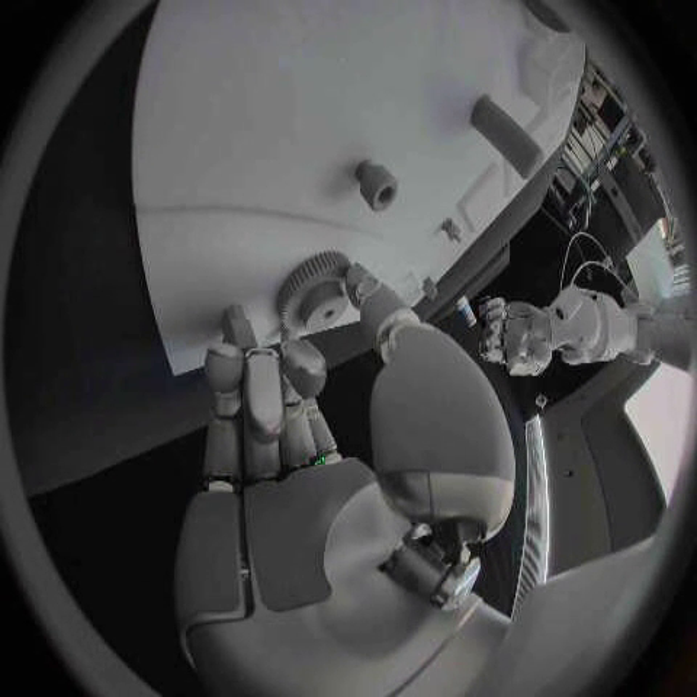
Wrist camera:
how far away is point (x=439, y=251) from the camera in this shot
Roughly 218 mm
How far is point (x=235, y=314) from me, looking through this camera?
Roughly 98 mm
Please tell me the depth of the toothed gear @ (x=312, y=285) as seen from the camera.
Roughly 117 mm
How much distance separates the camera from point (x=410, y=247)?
Roughly 167 mm
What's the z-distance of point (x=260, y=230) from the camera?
Roughly 75 mm
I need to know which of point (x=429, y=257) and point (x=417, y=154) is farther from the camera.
Point (x=429, y=257)
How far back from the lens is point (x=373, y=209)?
Roughly 65 mm
